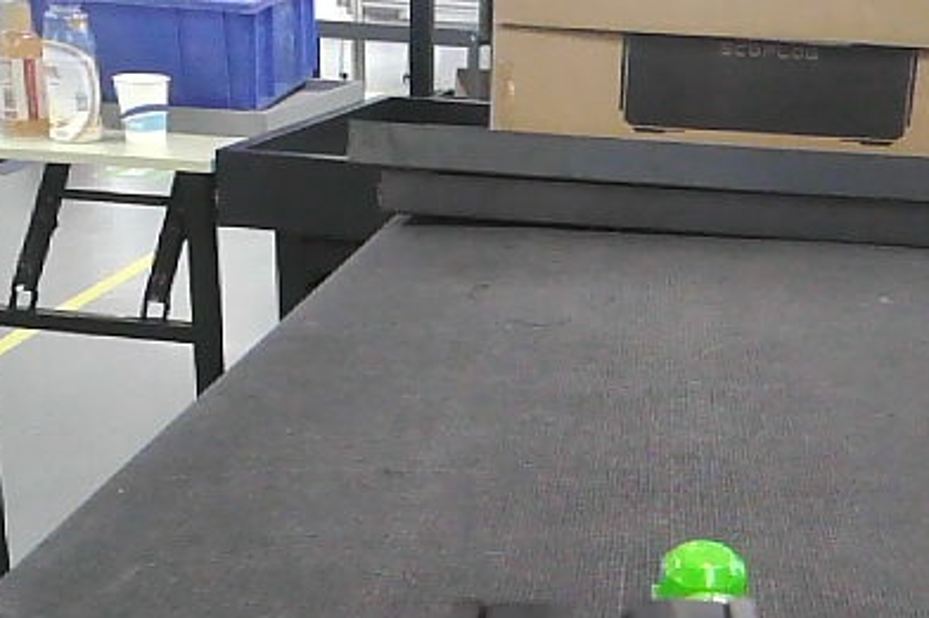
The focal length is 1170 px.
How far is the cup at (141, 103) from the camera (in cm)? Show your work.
Actual span: about 8.5 cm
Endpoints: (141, 74), (141, 143)
Span in pixels = 143 - 74 = 69 px
Distance = focal length * actual span / span in pixels = 1170 * 8.5 / 69 = 144.1 cm
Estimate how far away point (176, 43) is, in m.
1.543
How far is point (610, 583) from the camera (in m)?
0.452
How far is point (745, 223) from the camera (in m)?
1.005
